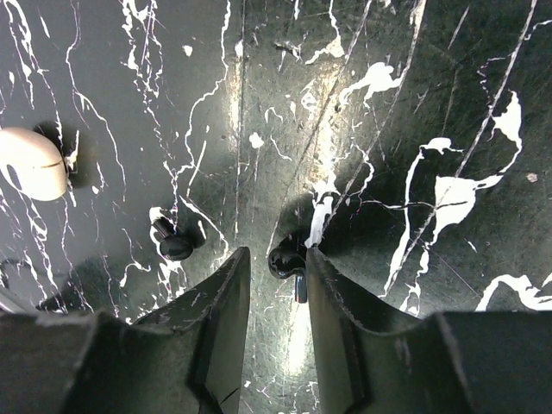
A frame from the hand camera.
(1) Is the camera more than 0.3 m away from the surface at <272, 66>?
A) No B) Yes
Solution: A
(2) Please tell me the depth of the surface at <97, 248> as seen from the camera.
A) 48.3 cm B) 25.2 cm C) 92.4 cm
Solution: B
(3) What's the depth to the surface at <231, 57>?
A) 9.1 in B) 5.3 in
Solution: B
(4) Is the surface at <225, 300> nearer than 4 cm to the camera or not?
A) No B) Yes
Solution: A
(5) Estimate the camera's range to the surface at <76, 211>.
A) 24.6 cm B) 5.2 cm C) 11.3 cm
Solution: A
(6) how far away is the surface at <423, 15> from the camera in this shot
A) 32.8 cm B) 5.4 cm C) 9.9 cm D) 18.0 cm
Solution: C
